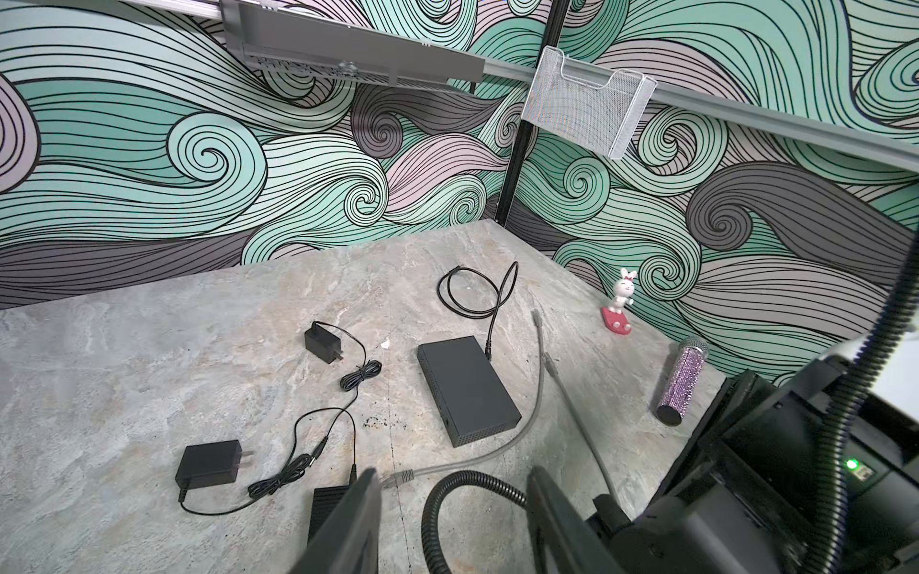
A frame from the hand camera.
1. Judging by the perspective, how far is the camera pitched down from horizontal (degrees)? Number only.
34
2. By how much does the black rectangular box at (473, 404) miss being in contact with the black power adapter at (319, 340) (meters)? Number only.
0.116
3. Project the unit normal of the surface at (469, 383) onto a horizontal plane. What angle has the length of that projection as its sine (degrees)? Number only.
2
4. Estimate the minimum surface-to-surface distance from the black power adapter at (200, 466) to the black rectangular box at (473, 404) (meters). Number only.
0.233
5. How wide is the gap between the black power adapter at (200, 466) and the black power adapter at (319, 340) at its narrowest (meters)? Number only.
0.148
